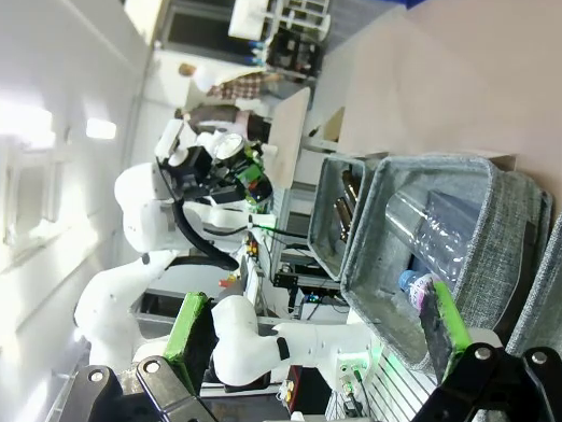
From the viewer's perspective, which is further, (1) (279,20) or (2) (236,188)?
(1) (279,20)

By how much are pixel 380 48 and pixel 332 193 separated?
1.202 feet

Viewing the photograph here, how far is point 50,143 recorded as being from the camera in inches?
105.18

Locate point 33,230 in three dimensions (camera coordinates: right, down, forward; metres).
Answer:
(-1.879, 0.157, 2.569)

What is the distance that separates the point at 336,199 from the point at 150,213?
1.420 ft

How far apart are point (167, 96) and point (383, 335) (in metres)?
5.034

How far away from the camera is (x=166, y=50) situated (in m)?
5.139

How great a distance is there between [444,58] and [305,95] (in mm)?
1637

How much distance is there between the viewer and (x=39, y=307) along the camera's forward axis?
8.781 ft

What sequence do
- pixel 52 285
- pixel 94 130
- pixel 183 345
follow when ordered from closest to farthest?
pixel 183 345 → pixel 52 285 → pixel 94 130

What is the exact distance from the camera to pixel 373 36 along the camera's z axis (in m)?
0.903

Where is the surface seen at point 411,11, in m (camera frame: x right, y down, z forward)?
(0.264, -0.412, 0.703)

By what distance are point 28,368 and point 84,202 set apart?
1686 millimetres

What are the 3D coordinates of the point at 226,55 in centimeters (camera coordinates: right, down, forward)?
(-80.6, -223.5, 532.6)

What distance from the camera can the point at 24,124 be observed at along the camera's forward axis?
226.1cm

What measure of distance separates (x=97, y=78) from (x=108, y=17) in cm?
65.8

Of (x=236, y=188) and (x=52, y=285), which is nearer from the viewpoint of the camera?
(x=236, y=188)

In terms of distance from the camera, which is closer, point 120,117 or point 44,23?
point 44,23

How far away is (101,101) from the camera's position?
3.622 metres

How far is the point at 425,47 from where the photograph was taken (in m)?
0.641

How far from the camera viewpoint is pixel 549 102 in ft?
1.142

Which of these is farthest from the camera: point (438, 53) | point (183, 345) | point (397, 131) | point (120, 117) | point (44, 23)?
point (120, 117)

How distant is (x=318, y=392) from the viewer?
6.342 ft
